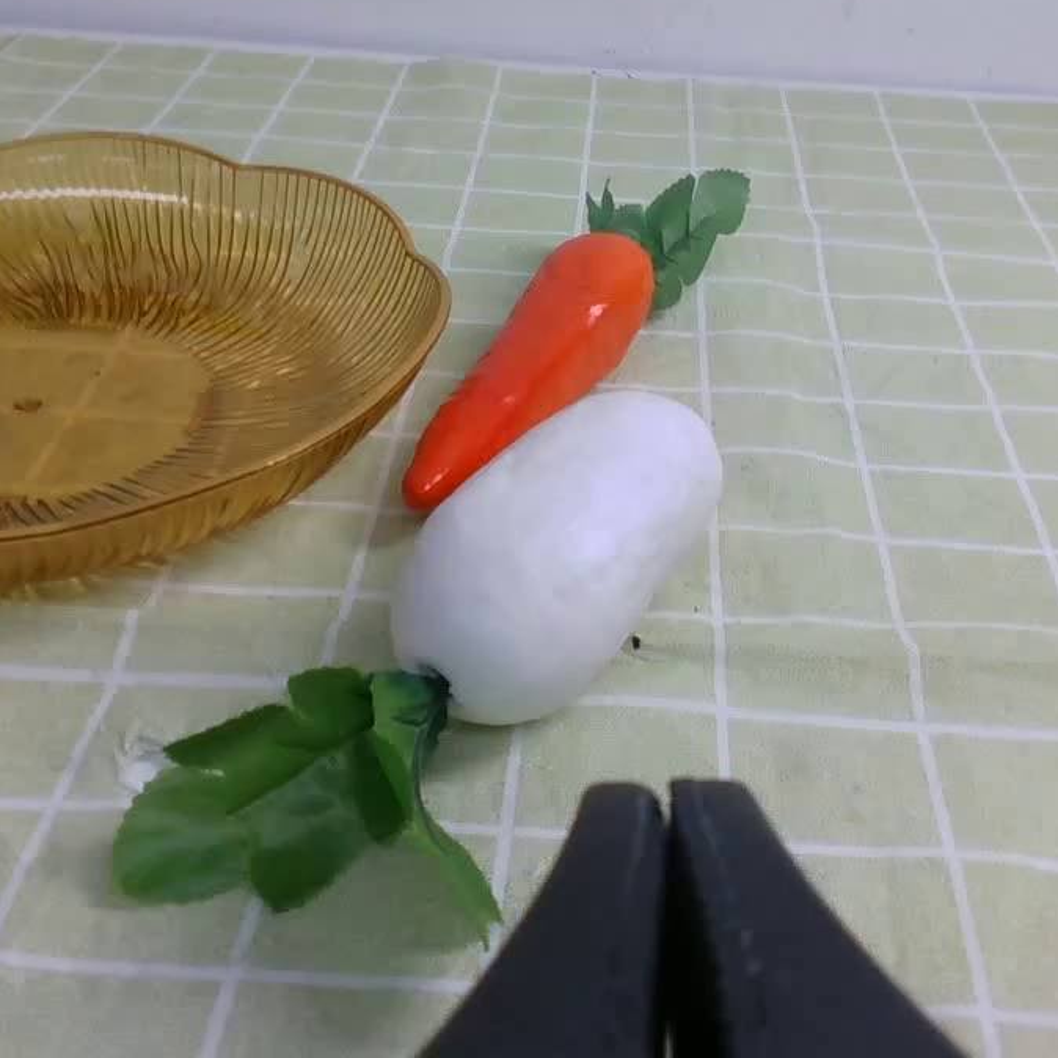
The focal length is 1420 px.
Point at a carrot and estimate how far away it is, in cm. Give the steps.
Location: (614, 275)
Edge pixels: (521, 296), (613, 369)
Apparent size = √((613 − 521)² + (369 − 296)²) = 117 px
Physical size ≈ 3.7 cm
Distance from the camera = focal length × physical size ÷ apparent size = 1420 × 3.7 ÷ 117 = 44.9 cm
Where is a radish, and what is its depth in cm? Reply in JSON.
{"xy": [551, 545], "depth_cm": 31.4}
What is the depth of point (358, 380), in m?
0.424
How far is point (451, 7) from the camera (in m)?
0.717
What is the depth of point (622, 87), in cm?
70.7
